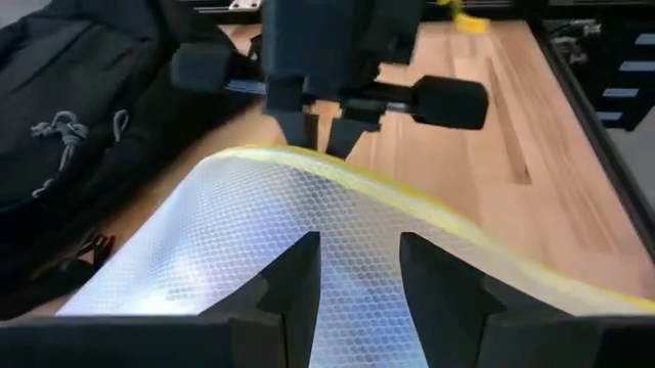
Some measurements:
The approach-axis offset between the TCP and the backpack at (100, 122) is 20.2 centimetres.
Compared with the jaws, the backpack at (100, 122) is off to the left.
